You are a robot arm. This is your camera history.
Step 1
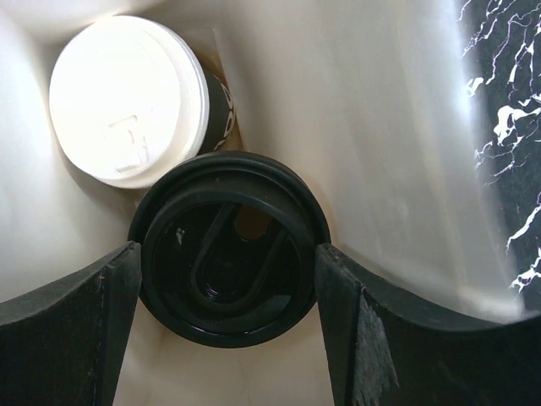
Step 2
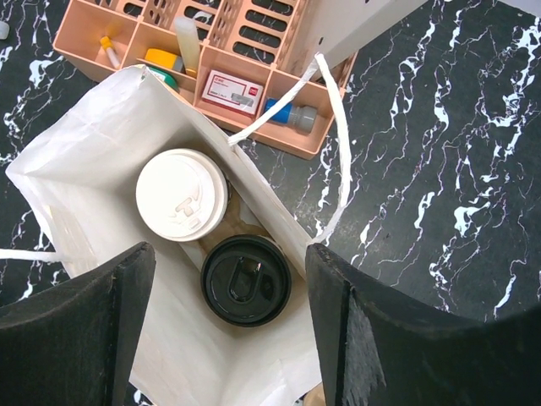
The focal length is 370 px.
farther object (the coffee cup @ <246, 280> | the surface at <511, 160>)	the surface at <511, 160>
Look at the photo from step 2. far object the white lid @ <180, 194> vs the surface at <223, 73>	the surface at <223, 73>
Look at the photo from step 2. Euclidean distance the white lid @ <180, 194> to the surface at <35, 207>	0.138 meters
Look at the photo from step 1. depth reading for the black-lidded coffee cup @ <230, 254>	0.148 meters
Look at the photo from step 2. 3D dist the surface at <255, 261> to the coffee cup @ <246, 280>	0.020 meters
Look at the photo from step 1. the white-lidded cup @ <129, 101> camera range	0.179 meters
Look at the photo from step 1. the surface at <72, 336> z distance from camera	0.083 meters
